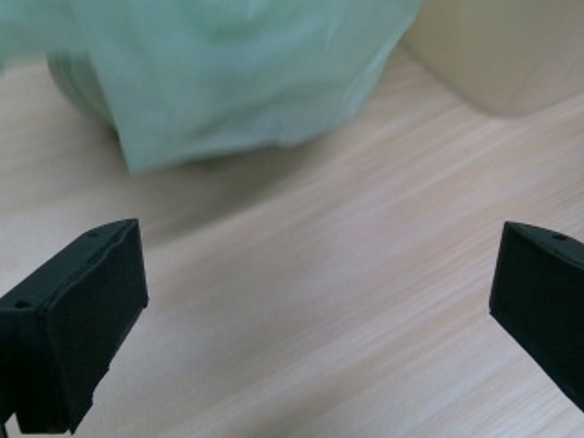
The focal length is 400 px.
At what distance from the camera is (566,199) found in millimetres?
198

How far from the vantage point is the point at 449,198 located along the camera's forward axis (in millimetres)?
194

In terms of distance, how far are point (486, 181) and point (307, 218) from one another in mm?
95

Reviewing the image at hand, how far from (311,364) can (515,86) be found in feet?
0.577

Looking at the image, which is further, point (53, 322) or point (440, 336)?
point (440, 336)

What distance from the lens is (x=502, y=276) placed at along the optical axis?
0.092 m

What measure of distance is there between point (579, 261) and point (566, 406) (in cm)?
10.6

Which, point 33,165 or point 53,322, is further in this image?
point 33,165

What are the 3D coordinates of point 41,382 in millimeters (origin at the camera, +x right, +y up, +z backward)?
(-40, -26, -61)

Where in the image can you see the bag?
(198, 75)

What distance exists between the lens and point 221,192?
0.187 m

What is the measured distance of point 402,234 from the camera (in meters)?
0.182

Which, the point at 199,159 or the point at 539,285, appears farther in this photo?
the point at 199,159

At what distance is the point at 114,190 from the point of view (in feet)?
0.602

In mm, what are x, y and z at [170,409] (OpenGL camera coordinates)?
(-43, -67, -137)

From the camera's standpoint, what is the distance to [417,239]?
18.0 cm

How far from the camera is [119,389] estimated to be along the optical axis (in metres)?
0.139

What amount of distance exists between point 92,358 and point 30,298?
0.017m
